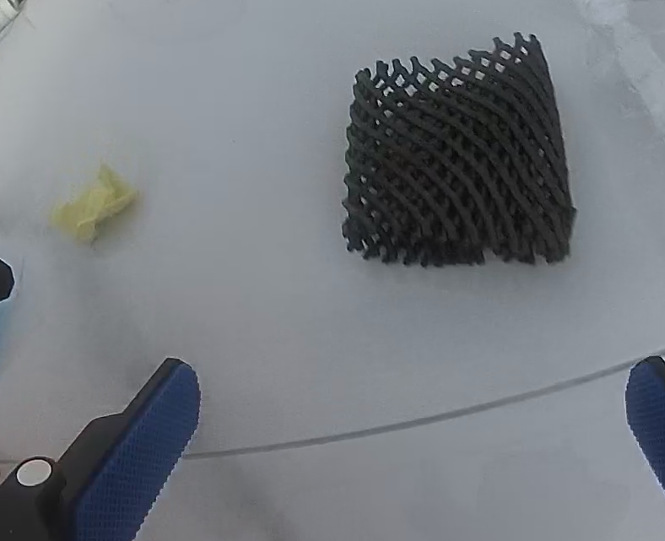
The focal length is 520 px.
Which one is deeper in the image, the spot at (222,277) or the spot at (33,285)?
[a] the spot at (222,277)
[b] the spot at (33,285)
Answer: [b] the spot at (33,285)
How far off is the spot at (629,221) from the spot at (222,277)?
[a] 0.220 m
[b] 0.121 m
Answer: [a] 0.220 m
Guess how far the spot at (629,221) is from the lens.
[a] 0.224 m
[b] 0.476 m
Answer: [a] 0.224 m
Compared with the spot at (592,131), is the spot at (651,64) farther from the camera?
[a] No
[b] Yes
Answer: [a] No
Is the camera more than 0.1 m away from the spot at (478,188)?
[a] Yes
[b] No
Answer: [a] Yes
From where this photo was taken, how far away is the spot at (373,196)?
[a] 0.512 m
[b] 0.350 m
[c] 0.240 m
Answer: [c] 0.240 m
